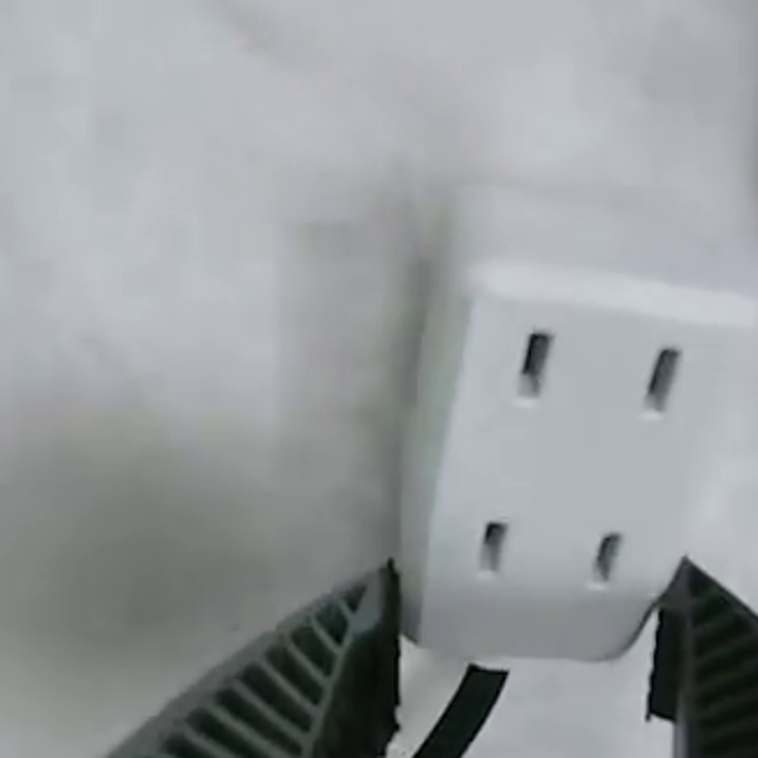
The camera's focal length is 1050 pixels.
Width across the white outlet socket block seen at (587, 325), please. Use a full sentence.
From the image, the width of the white outlet socket block seen at (587, 325) is estimated at 3.1 centimetres.
Longest side of the white outlet socket block seen at (587, 325) — how long? Use a full sentence.
At full length, the white outlet socket block seen at (587, 325) measures close to 4.9 centimetres.
At what distance from the camera does the white outlet socket block seen at (587, 325) appear? Use a full sentence.
Seen from the camera, the white outlet socket block seen at (587, 325) lies at a depth of 9.6 centimetres.
